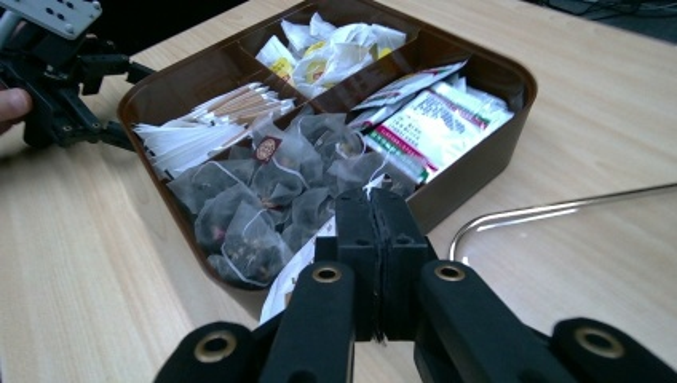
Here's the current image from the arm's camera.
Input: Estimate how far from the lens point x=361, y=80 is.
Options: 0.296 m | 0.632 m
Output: 0.296 m
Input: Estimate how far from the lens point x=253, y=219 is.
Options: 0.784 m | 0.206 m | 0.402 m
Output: 0.206 m
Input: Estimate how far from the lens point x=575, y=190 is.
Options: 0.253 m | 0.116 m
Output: 0.253 m
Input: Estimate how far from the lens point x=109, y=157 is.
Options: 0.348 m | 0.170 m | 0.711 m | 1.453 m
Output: 0.348 m
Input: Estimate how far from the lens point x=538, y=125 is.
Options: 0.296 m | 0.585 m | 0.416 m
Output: 0.296 m
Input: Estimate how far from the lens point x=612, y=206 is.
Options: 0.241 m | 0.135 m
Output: 0.241 m
